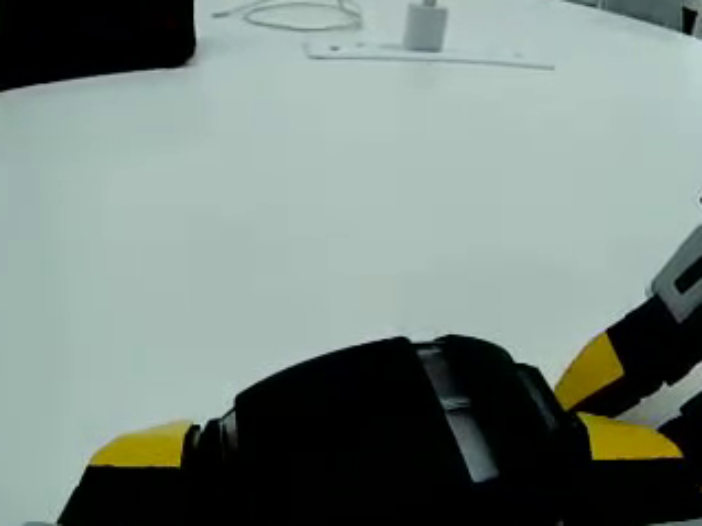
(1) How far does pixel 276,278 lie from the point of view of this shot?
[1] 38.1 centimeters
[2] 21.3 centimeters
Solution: [2]
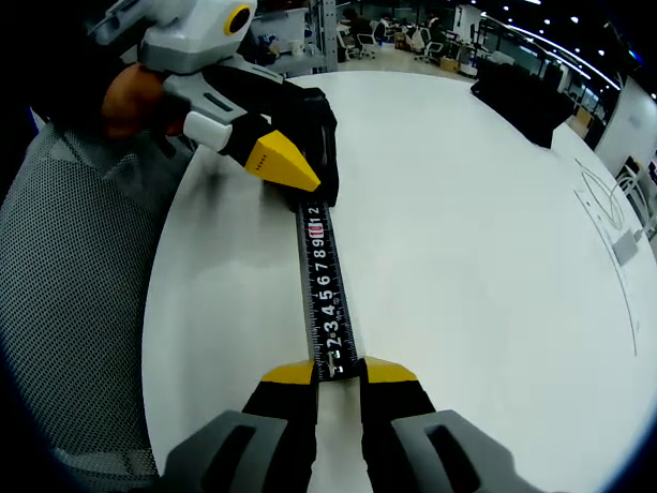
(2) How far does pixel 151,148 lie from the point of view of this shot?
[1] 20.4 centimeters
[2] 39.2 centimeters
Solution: [1]
